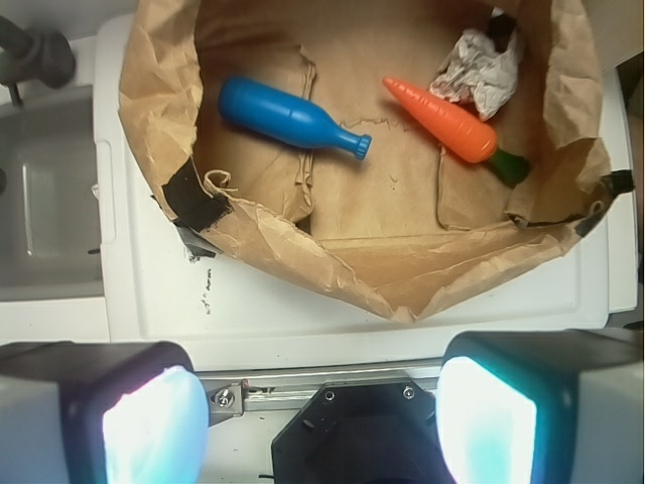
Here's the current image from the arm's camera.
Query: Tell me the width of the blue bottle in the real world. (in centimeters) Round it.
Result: My estimate is 3 cm.
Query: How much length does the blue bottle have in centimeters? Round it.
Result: Around 11 cm, longest side.
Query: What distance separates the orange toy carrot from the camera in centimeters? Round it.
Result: Close to 24 cm.
